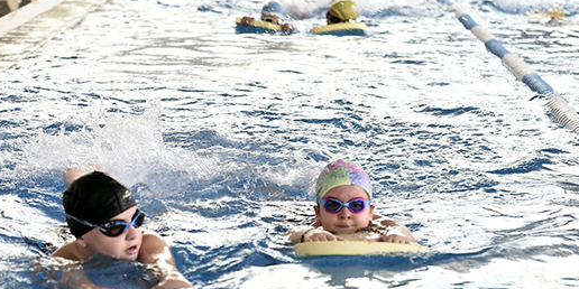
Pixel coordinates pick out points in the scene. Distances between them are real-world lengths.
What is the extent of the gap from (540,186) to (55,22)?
5.38 meters

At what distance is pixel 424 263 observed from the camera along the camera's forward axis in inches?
130

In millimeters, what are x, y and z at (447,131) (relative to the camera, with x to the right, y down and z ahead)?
(790, -64, 5242)

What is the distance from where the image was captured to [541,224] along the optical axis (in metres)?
3.77

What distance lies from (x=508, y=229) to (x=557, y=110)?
2.16 metres

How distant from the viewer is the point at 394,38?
8.47 meters

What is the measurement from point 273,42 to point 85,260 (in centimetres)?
533

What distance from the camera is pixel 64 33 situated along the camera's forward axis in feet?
26.5

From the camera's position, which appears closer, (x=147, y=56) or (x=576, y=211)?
(x=576, y=211)

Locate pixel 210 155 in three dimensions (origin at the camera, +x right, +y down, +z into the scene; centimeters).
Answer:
(-36, 5, 462)

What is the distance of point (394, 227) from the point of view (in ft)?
11.5

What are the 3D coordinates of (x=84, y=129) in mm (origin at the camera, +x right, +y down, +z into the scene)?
(-1015, -76, 5039)

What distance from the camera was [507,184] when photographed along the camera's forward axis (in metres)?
4.33

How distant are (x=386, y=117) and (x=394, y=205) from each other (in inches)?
63.9

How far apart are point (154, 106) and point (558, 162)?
82.1 inches

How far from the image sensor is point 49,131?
16.4 feet

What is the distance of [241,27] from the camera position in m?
8.78

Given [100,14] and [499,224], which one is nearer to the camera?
[499,224]

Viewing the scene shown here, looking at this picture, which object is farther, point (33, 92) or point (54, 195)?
point (33, 92)

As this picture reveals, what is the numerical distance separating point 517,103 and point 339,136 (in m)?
1.46

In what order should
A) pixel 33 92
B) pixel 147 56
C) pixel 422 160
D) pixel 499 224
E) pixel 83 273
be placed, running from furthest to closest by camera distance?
1. pixel 147 56
2. pixel 33 92
3. pixel 422 160
4. pixel 499 224
5. pixel 83 273

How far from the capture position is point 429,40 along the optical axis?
8.46 metres

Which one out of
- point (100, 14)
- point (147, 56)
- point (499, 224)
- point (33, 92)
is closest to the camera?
point (499, 224)
